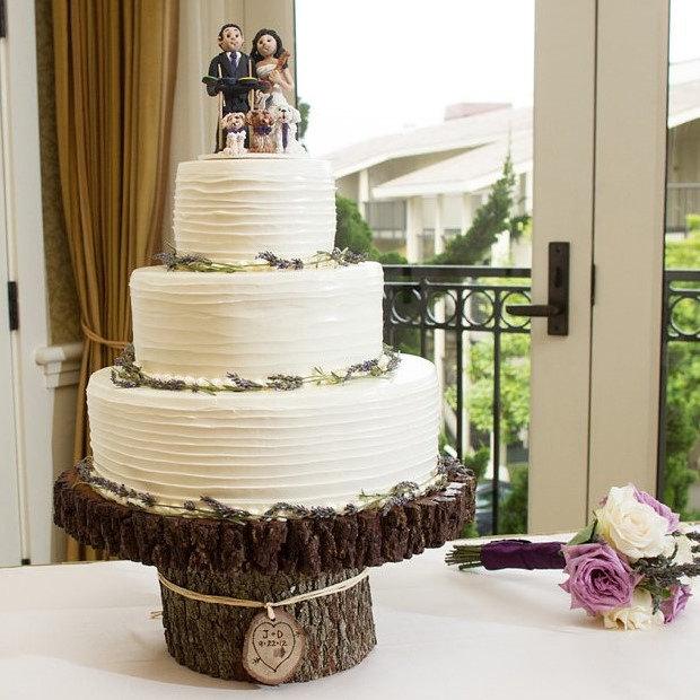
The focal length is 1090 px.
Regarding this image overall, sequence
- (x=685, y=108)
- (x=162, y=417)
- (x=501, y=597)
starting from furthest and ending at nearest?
(x=685, y=108)
(x=501, y=597)
(x=162, y=417)

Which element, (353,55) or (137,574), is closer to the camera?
(137,574)

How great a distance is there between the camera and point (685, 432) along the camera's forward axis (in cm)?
260

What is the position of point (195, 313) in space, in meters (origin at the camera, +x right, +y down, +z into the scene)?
(-0.17, -0.04, 1.21)

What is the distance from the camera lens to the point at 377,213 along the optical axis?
9.30 ft

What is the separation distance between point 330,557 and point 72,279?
6.70 feet

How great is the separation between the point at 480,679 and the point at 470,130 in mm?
1772

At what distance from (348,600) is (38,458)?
178 centimetres

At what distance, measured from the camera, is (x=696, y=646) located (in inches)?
51.8

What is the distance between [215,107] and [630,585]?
1873 millimetres

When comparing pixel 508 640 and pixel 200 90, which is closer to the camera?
pixel 508 640

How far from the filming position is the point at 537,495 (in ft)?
8.82

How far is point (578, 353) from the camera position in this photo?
2588mm

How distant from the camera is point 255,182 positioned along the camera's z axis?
1.27 metres

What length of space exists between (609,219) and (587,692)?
60.9 inches

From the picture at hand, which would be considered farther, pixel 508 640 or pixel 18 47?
pixel 18 47

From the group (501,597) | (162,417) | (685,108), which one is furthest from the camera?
(685,108)

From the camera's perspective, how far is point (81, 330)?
9.77 feet

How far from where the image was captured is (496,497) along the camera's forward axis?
2.80 metres

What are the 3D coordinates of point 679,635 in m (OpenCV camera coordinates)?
(0.41, 0.35, 1.35)

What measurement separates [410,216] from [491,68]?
42cm

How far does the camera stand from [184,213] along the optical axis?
132 centimetres

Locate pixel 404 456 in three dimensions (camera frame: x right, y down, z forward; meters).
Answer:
(0.06, 0.12, 1.22)
